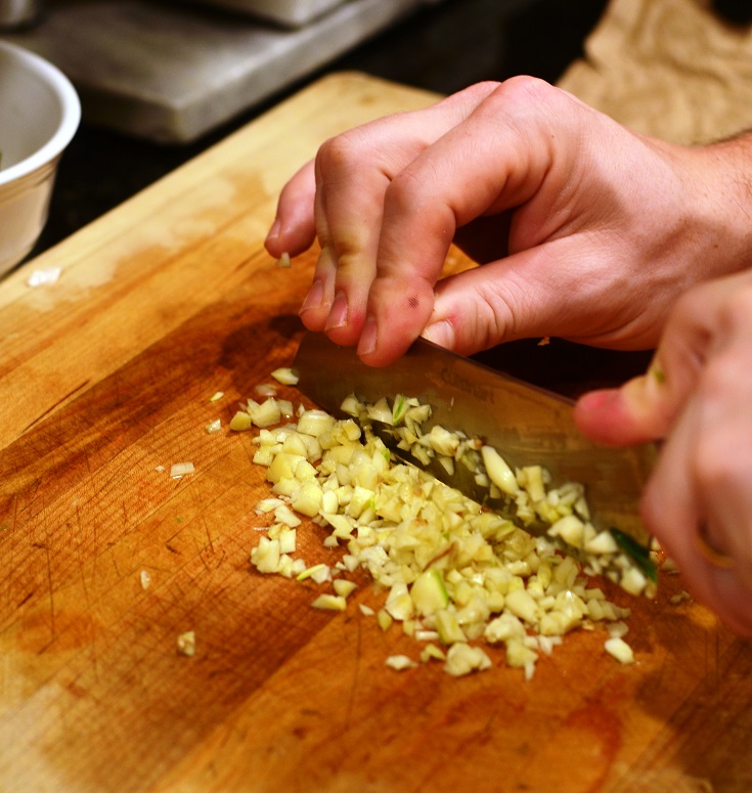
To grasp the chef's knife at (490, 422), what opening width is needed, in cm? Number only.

4.2

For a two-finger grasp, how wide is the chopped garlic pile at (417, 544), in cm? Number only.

8.0

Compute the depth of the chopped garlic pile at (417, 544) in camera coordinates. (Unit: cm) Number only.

50.1

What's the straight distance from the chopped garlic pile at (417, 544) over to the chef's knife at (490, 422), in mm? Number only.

49

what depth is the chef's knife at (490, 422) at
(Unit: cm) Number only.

50.6

